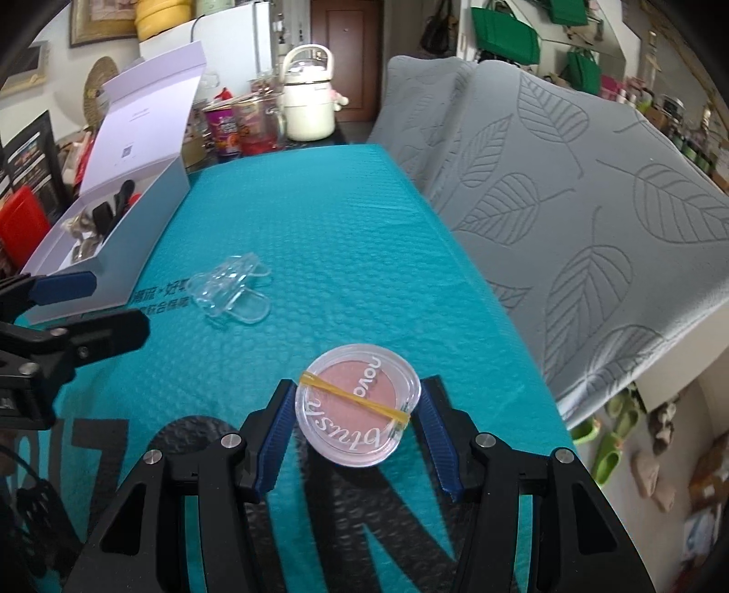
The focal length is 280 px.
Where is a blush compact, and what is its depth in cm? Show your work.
Location: (356, 411)
Opposite edges: (299, 378), (406, 427)
Apparent size = √((406 - 299)² + (427 - 378)²) = 118 px
True size ≈ 4.9 cm
Depth = focal length · true size / apparent size = 280 · 4.9 / 118 = 11.6 cm
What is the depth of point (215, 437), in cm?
13.0
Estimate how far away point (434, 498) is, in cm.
11.0
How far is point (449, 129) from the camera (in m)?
0.475
